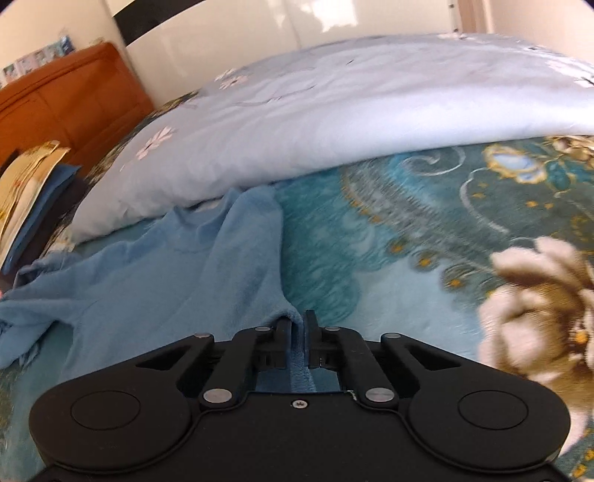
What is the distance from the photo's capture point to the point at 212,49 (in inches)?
50.49

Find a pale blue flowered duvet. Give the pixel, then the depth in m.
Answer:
(334,111), 0.291 m

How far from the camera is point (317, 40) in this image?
4.168 feet

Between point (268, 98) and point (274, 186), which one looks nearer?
point (274, 186)

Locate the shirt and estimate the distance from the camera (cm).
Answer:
(167, 289), 25.6 cm

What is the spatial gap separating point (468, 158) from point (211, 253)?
289 millimetres

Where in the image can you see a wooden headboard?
[67, 99]

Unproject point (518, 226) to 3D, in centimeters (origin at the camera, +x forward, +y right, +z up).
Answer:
(17.6, 17.9, 1.8)

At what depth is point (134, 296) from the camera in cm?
26.2

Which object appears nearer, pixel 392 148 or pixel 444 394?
pixel 444 394

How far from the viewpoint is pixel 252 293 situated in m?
0.192

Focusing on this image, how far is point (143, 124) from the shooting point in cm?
110.7

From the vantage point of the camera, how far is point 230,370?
6.5 centimetres

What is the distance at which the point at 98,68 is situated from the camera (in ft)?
2.981

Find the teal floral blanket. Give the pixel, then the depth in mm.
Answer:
(426, 241), 200 mm

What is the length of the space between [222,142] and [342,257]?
8.85 inches

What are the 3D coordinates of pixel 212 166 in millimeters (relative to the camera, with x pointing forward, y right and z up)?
(321, -110, 102)

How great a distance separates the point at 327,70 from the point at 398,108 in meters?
0.318

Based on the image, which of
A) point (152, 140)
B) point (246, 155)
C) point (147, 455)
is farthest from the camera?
point (152, 140)

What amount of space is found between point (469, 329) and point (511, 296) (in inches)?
1.62

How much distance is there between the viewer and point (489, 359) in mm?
124
